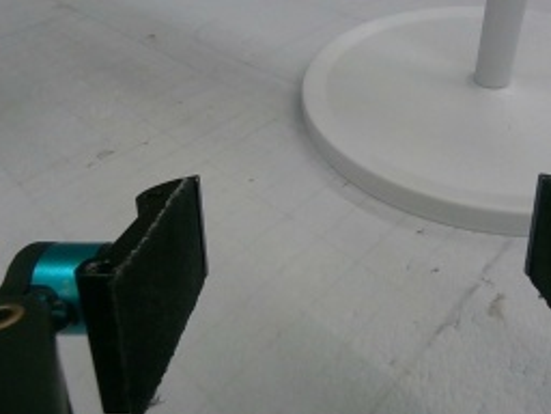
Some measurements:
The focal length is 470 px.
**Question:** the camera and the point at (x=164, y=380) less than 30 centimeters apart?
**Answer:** Yes

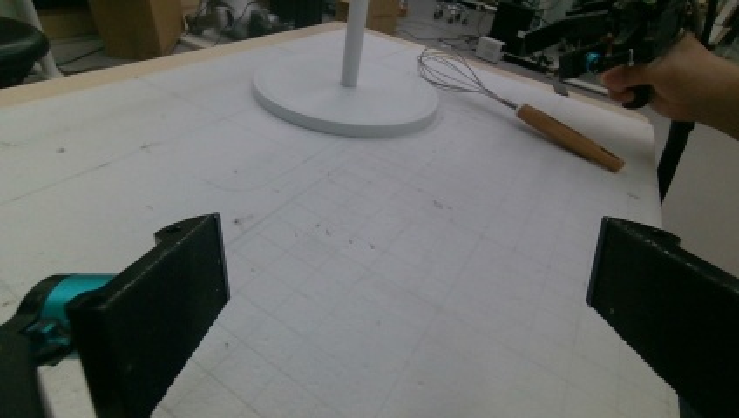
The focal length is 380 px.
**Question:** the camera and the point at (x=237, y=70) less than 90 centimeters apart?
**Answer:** Yes

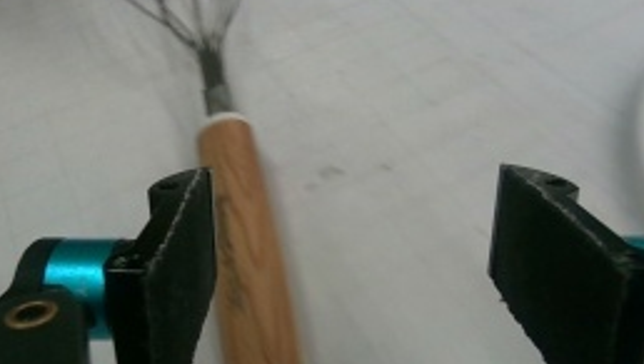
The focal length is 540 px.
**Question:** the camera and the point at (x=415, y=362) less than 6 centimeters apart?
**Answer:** No

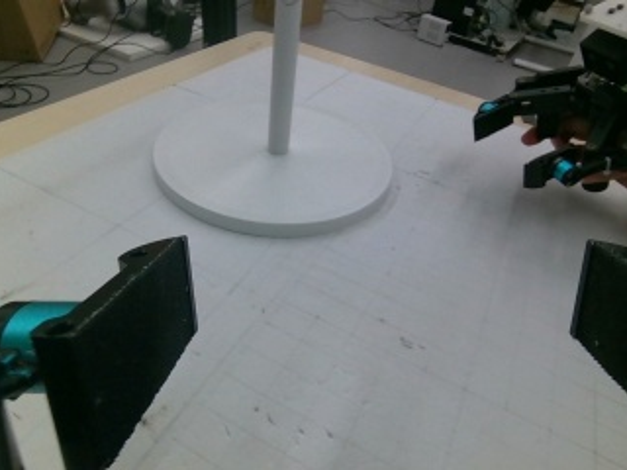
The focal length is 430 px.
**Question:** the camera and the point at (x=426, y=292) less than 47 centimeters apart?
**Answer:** Yes

